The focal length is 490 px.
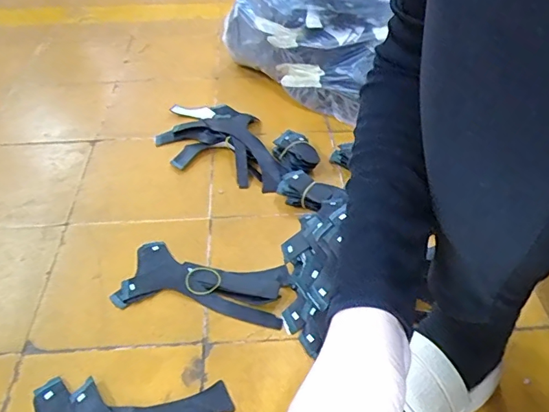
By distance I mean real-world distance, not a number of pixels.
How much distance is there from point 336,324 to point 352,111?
586 millimetres

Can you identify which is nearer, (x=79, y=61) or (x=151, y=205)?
(x=151, y=205)

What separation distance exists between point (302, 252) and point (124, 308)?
22.0cm

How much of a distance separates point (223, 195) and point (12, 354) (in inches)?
13.10

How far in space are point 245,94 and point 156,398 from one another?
0.60 m

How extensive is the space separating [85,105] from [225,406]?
631 mm

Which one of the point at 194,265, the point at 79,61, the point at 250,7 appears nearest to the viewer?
the point at 194,265

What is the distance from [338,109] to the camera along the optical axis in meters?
0.83

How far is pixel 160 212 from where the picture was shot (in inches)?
27.80

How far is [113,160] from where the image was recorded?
2.623 ft

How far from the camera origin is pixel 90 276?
2.019ft

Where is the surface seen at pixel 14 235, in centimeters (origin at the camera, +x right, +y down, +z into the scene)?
(-35.7, 4.0, 66.9)

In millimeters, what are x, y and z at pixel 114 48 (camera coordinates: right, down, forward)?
(-350, -345, 1067)

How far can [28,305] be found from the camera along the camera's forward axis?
0.58 metres

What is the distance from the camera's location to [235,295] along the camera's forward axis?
58.8 cm

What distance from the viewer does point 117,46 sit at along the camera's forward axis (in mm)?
1086

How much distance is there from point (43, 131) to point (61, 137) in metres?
0.05

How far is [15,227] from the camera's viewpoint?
0.68 metres

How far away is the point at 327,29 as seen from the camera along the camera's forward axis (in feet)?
2.56

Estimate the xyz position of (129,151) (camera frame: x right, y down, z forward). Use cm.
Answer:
(-24.3, -9.2, 81.6)

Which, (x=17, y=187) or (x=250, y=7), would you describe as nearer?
(x=17, y=187)

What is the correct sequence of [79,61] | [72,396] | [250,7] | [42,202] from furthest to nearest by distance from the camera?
[79,61] → [250,7] → [42,202] → [72,396]
